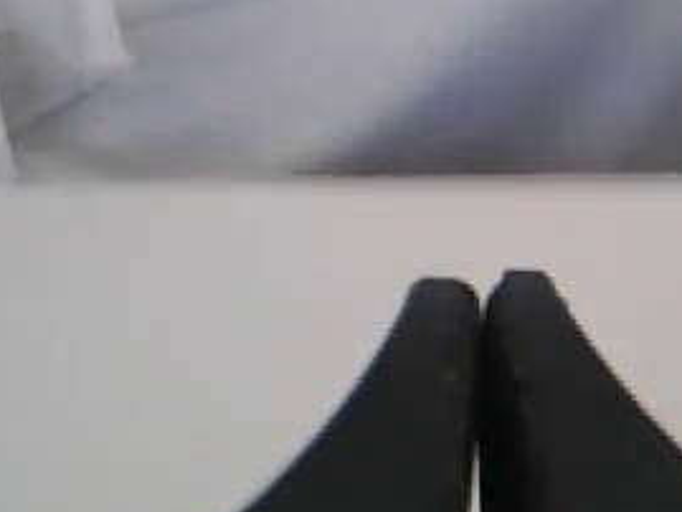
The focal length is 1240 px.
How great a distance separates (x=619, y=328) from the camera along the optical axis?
1.879 feet

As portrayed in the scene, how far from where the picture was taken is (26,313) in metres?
0.623

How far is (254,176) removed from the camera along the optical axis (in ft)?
2.968

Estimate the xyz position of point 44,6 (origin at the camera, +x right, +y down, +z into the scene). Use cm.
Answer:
(-19.4, -16.5, 83.2)

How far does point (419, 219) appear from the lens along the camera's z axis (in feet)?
2.232

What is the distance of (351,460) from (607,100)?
81.2cm

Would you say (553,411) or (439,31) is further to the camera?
(439,31)

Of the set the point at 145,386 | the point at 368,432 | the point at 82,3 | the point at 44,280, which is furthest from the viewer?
the point at 82,3

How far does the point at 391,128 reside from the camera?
2.866ft

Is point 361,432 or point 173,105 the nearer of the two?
point 361,432

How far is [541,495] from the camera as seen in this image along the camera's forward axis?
0.081 m

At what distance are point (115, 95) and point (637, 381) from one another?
19.22 inches

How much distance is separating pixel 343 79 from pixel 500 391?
775 mm

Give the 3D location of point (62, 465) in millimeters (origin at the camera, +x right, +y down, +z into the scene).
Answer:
(-107, 79, 519)

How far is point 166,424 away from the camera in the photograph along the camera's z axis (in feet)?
1.763

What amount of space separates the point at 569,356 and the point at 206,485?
0.415 metres

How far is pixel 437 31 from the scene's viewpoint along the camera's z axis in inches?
33.20

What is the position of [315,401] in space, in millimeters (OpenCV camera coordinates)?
(-10, 60, 542)

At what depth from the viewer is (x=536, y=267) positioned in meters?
0.628

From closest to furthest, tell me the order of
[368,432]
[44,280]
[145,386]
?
[368,432] < [145,386] < [44,280]

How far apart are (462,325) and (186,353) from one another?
19.09 inches

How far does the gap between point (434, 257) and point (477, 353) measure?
21.39 inches
